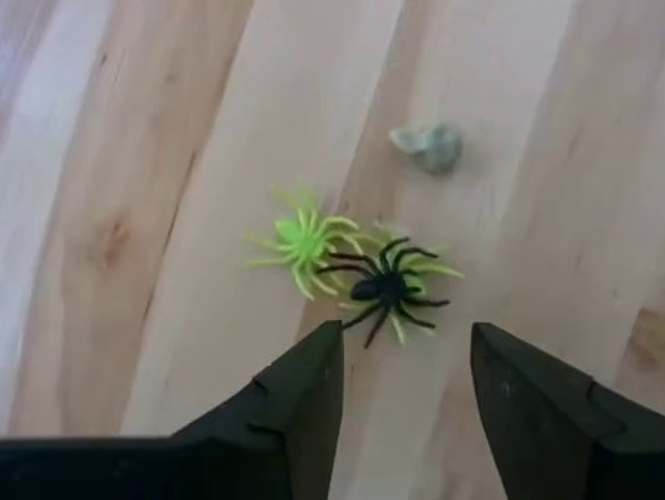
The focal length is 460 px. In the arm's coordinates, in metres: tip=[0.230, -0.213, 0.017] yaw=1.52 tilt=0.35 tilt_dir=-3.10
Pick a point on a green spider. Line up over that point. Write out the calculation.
Green spider: pixel (313, 233)
Going straight down, the gripper lands at: (405, 328)
Error right in the picture ~ -0.026 m
Error up in the picture ~ 0.027 m
Picture right, in the arm's axes = (cos(yaw), sin(yaw)) = (cos(1.52), sin(1.52)) = (0.051, 0.999)
Picture up, in the arm's axes = (-sin(yaw), cos(yaw)) = (-0.999, 0.051)
Move = error right * picture right + error up * picture up = -0.026 * (0.051, 0.999) + 0.027 * (-0.999, 0.051) = (-0.028, -0.025) m
Goal = tip + move = (0.230, -0.213) + (-0.028, -0.025) = (0.202, -0.238) m
Length of the move = sqrt((-0.028)**2 + (-0.025)**2) = 0.038 m
Lined up before the move (within 0.02 m)? 0.038 >= 0.02, so no
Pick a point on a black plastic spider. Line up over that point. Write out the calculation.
Black plastic spider: pixel (383, 287)
Going straight down, the gripper lands at: (405, 328)
Error right in the picture ~ -0.007 m
Error up in the picture ~ 0.012 m
Picture right, in the arm's axes = (cos(yaw), sin(yaw)) = (cos(1.52), sin(1.52)) = (0.051, 0.999)
Picture up, in the arm's axes = (-sin(yaw), cos(yaw)) = (-0.999, 0.051)
Move = error right * picture right + error up * picture up = -0.007 * (0.051, 0.999) + 0.012 * (-0.999, 0.051) = (-0.012, -0.006) m
Goal = tip + move = (0.230, -0.213) + (-0.012, -0.006) = (0.218, -0.219) m
Length of the move = sqrt((-0.012)**2 + (-0.006)**2) = 0.013 m
Lined up before the move (within 0.02 m)? 0.013 < 0.02, so yes
